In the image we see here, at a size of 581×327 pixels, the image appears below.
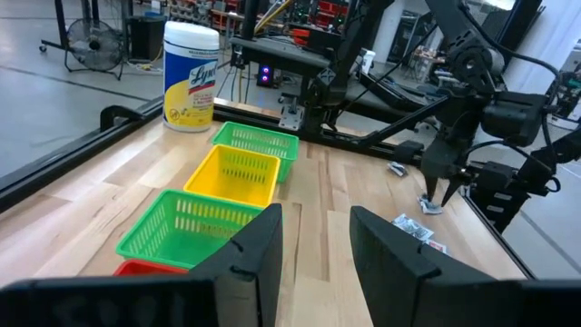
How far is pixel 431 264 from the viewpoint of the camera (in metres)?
0.064

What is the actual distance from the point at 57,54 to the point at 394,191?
4.773 m

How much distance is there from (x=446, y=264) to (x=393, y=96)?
1.047 meters

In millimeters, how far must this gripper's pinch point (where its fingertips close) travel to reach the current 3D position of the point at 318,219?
370

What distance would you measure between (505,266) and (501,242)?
0.070 metres

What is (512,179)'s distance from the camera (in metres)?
0.777

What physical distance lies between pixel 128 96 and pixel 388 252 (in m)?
3.579

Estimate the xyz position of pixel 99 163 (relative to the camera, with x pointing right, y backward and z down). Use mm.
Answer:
(-317, -478, -4)

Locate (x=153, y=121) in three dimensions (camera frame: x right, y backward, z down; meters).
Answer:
(-0.313, -0.658, -0.101)

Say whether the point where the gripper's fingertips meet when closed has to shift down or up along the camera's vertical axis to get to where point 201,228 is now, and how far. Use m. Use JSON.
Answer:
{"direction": "down", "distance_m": 0.061}

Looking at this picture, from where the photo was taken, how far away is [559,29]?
309.5 centimetres

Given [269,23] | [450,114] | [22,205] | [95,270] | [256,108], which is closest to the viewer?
[95,270]

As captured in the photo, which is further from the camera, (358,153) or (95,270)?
(358,153)

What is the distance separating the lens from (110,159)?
1.622ft

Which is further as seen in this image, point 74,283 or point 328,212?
point 328,212

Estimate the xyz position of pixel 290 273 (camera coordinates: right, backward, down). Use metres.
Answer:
(-0.004, -0.364, 0.133)

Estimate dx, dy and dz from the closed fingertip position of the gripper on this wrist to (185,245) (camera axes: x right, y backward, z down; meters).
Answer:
(-0.143, -0.254, 0.079)

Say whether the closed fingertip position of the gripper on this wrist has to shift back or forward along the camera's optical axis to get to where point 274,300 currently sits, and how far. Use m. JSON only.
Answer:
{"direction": "back", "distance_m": 0.025}

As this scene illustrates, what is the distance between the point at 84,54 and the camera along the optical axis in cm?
348.9

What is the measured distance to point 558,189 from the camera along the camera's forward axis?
2.498 feet

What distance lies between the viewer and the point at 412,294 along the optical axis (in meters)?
0.062

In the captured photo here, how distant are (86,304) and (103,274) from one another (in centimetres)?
33.9

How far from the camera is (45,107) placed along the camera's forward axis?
2498 mm

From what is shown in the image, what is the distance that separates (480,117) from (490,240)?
0.229m

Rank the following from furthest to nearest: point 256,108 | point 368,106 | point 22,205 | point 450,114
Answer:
point 368,106 → point 256,108 → point 450,114 → point 22,205

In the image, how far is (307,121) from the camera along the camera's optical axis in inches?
29.16
